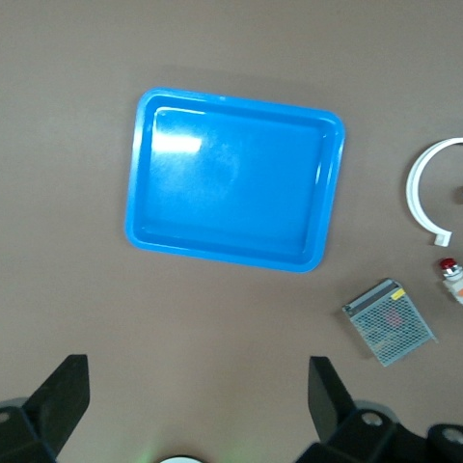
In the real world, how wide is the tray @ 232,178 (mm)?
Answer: The tray @ 232,178: about 334 mm.
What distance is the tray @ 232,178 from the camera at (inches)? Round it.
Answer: The depth is 25 in.
